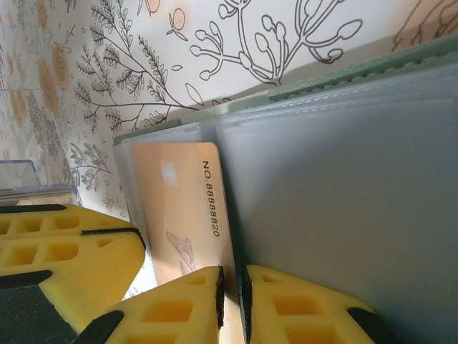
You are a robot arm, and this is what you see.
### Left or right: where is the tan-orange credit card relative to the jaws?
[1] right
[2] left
2

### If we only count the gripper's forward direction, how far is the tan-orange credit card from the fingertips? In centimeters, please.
3 cm

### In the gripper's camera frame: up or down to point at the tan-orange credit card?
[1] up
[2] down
1

